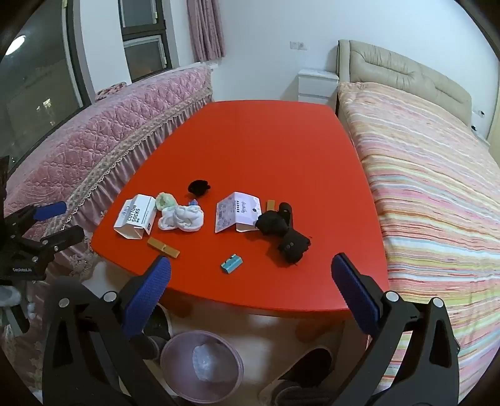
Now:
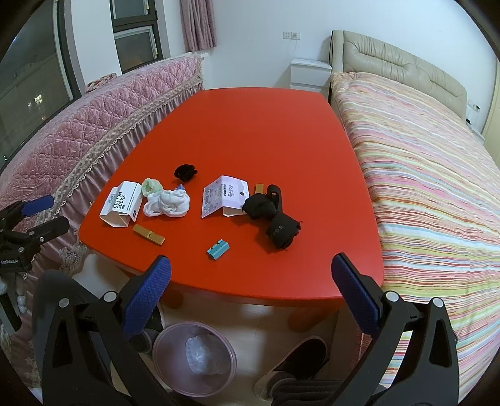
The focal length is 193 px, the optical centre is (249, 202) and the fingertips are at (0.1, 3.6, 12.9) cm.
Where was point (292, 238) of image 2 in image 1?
[302, 253]
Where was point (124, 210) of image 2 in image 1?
[138, 223]
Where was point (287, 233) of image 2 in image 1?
[298, 249]
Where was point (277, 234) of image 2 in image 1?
[288, 250]
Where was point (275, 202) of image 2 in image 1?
[286, 219]
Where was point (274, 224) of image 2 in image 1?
[285, 240]
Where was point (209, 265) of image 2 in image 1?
[222, 279]
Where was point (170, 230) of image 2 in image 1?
[185, 244]
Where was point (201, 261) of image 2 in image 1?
[215, 275]
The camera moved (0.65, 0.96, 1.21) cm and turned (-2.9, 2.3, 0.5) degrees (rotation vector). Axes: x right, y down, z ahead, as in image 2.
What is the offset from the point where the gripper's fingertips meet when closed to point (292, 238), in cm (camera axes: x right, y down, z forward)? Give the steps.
Same point in image 1: (302, 253)
Lens distortion: small
With the camera's turn undone = (302, 253) rotated by (2.9, -2.3, -0.5) degrees = (294, 242)
Disparity in y = 242 − 238 = 4 px, too small to triangulate
Estimated depth ≈ 21.7 cm
Right of the camera = (x − centre x) × depth / focal length = (292 − 249) × 21.7 / 193 = 4.8 cm
Down from the camera = (y − centre y) × depth / focal length = (238 − 202) × 21.7 / 193 = 4.0 cm
Offset = (right, down, depth) − fingertips = (4.8, 4.0, 21.7) − (0.1, 3.6, 12.9) = (4.7, 0.4, 8.8) cm
Between the fingers? no
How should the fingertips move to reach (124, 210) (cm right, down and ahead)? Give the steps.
Same point in image 1: (138, 223)
Lens distortion: too large to triangulate
Estimated depth ≈ 24.7 cm
Right of the camera ≈ -19.0 cm
Down from the camera ≈ 1.2 cm
Offset = (right, down, depth) − fingertips = (-19.0, 1.2, 24.7) − (0.1, 3.6, 12.9) = (-19.1, -2.4, 11.8) cm
Between the fingers? no
